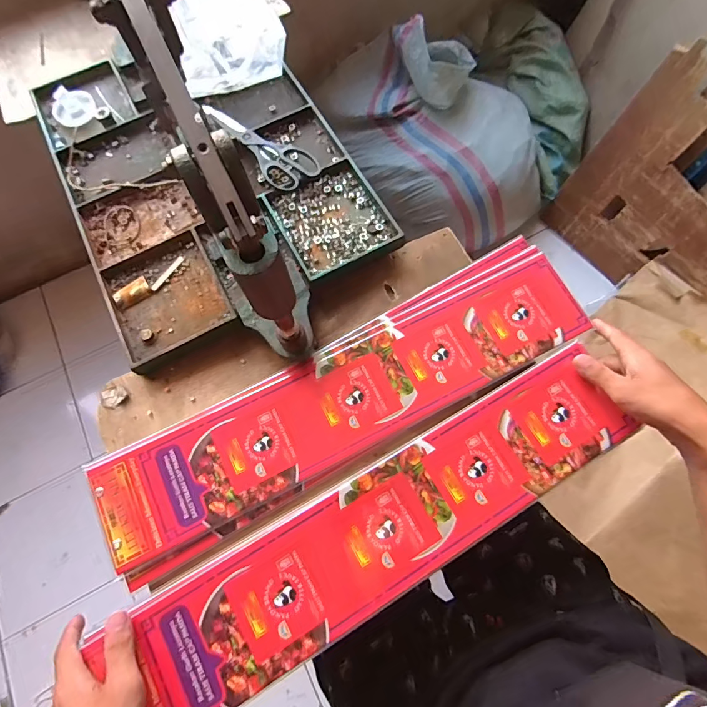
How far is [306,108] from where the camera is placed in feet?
1.97

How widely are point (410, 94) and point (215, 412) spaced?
1.06m

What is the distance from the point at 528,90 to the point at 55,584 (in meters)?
2.04

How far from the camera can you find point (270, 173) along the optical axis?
555 millimetres

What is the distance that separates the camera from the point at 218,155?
0.27 metres

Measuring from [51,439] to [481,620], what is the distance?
1402mm

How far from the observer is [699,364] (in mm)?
1110

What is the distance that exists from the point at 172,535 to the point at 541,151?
56.16 inches

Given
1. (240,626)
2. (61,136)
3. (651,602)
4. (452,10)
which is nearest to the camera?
(240,626)

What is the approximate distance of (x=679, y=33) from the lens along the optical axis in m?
1.07

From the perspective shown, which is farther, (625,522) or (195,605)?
(625,522)

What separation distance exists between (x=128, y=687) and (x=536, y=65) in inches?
67.65

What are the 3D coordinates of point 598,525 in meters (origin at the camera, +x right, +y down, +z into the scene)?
(0.613, 0.431, 1.041)

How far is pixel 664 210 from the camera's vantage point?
114.5 cm

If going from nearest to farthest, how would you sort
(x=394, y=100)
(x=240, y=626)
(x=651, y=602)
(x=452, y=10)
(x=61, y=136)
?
(x=240, y=626) → (x=61, y=136) → (x=651, y=602) → (x=394, y=100) → (x=452, y=10)

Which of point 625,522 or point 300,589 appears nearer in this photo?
point 300,589

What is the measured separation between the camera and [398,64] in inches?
45.61

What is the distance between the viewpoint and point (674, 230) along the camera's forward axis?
3.776 ft

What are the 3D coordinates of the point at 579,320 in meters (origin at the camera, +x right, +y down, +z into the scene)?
(0.269, -0.040, 0.495)

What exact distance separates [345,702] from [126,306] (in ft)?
1.73

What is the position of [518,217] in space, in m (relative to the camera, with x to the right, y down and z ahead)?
(0.498, -0.411, 1.258)

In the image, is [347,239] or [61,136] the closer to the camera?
[347,239]

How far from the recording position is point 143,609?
37.7 cm
